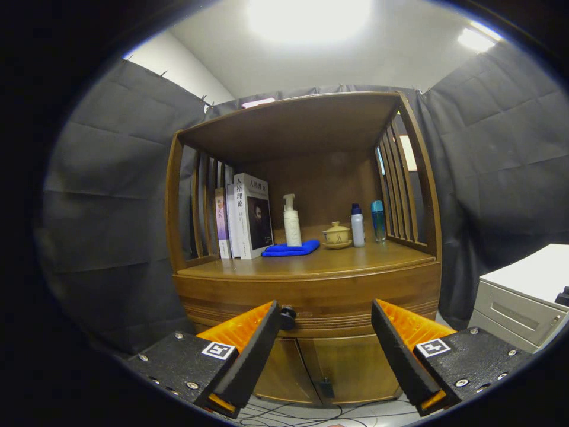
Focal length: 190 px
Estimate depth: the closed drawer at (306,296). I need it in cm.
30.0 cm or so.
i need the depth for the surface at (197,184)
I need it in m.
Approximately 0.522 m.
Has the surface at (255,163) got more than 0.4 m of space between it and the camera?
yes
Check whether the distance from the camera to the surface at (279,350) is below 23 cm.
no
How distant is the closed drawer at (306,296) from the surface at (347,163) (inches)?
Roughly 22.0 in.
